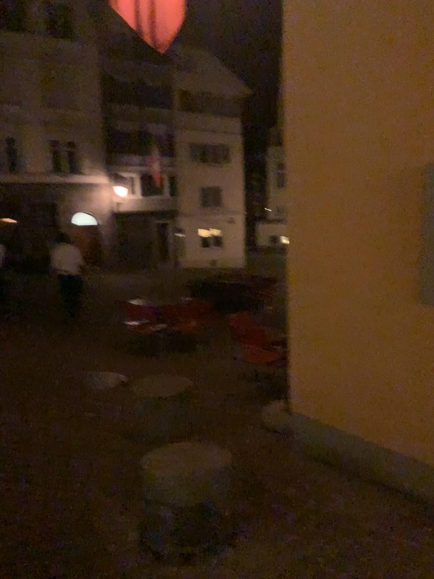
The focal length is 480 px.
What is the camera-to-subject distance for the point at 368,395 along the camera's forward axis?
2840 millimetres

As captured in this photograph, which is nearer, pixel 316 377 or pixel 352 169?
pixel 352 169

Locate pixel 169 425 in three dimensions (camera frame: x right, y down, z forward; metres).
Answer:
(-0.37, 1.14, 3.88)

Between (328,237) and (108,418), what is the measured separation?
2.54 m

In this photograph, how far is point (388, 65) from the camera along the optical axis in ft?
8.18

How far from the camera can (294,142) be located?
2.98m

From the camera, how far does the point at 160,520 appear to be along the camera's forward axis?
92.5 inches

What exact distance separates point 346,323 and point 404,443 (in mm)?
738

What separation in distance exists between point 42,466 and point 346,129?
2.93 metres

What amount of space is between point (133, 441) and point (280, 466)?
1192mm

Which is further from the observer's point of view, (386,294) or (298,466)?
(298,466)

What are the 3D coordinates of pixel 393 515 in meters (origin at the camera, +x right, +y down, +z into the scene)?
(0.92, 1.21, 2.52)

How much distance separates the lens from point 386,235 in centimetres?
263

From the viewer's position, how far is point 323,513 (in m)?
2.59

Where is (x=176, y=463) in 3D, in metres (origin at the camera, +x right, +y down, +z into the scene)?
(-0.20, 0.91, 2.44)

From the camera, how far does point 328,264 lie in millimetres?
2959

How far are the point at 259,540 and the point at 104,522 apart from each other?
88cm

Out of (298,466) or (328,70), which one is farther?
(298,466)

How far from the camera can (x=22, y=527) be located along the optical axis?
8.65ft

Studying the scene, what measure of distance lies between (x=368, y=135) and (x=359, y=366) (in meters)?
1.31

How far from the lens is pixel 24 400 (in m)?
4.57
